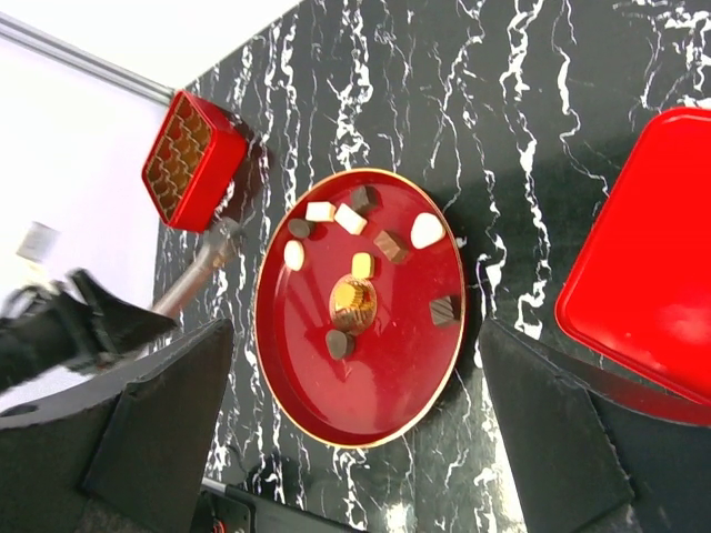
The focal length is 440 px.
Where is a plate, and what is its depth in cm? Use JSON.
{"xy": [359, 400], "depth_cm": 47.2}
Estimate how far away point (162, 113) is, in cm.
93.6
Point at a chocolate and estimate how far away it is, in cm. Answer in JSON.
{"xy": [391, 244], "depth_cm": 45.2}
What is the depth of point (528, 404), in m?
0.11
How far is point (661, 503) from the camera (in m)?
0.06
